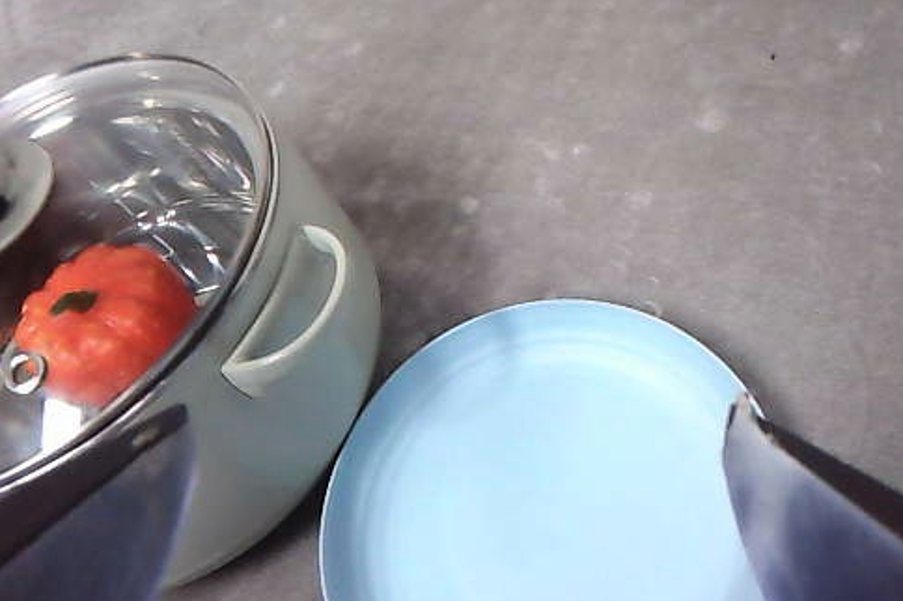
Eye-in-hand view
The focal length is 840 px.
| end effector line-up move for the blue plate at <540, 493> | 1.4 in to the right and 6.4 in down |
| the blue plate at <540, 493> range from camera | 14.9 in |
| gripper advance needed to reach the pumpkin at <101, 320> | 9.0 in |
| TCP to the steamer at <269, 417> along tool axis | 7.3 in |
